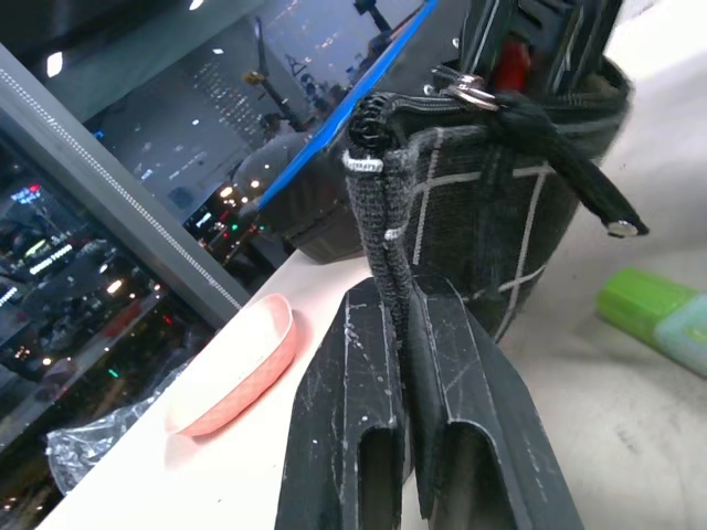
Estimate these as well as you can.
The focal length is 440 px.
(1) Camera-to-spot at pixel <676, 476> range? Report lengths in meters.
Solution: 0.130 m
(2) Could you estimate how far the spot at pixel <315, 294> is from the camera? Report lengths in meters.
Solution: 0.475 m
(3) Which is further into the scene, the spot at pixel <230, 299> or the spot at pixel <507, 389>?
Solution: The spot at pixel <230, 299>
(4) Is the spot at pixel <76, 466> nearer the camera than the spot at pixel <417, 362> is? (Y/N)
Solution: N
